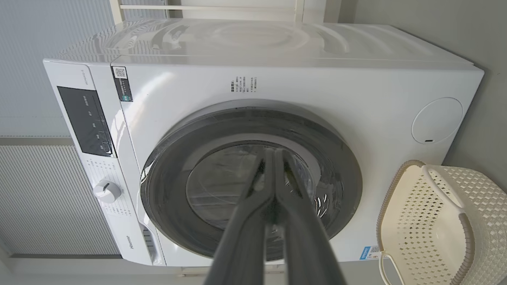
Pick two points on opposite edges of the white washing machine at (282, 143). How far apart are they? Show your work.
Physical span: about 73.8 cm
Edges: (75, 143), (450, 143)
Span in the image = 450 - 75 = 375 px
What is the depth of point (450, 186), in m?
0.388
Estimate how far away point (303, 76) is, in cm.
44.5
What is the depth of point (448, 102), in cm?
49.0
